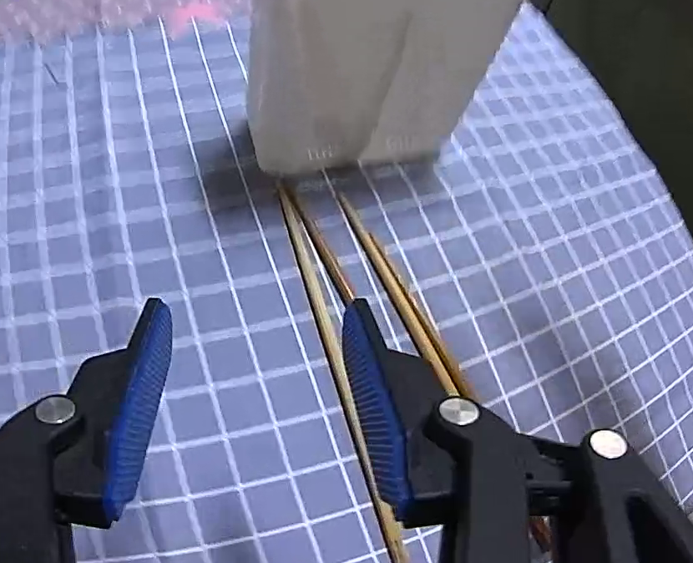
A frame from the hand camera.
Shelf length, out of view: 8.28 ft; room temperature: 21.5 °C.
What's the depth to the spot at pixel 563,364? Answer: 31.1 centimeters
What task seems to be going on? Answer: Picking up thin wooden sticks
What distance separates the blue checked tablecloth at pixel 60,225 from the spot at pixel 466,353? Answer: 25.4 centimeters
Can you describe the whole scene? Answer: A blue cloth with a white grid pattern covers the surface, with several thin wooden sticks lying on it in front of a whitish container. The two blue-padded fingers of a black gripper come in from the bottom. There is something pink at the top left and a dark area at the top right.
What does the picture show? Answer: A black gripper with blue pads reaches over thin wooden sticks lying on a blue and white checked cloth, near a pale container.
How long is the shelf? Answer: The shelf is 8.28 ft long.
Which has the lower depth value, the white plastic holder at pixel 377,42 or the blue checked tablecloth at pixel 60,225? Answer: the white plastic holder
